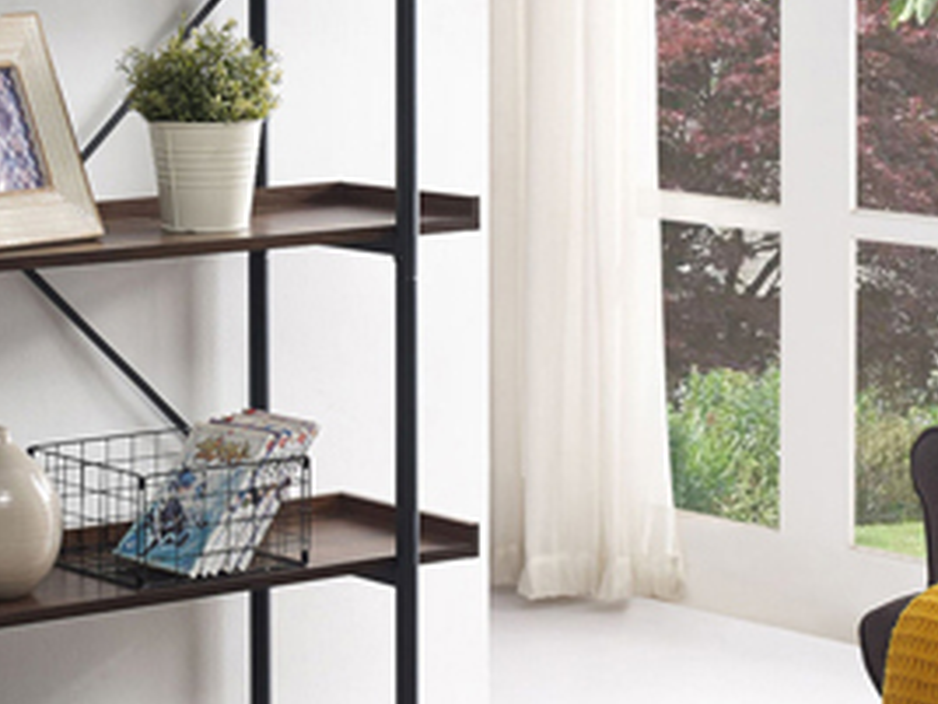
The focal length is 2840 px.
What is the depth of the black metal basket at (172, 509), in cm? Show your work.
Edge pixels: (38, 463), (314, 424)
True span ≈ 33.3 cm
Span in the image = √((314 − 38)² + (463 − 424)²) = 279 px
Depth = focal length × true span ÷ span in the image = 2840 × 33.3 ÷ 279 = 339.0 cm
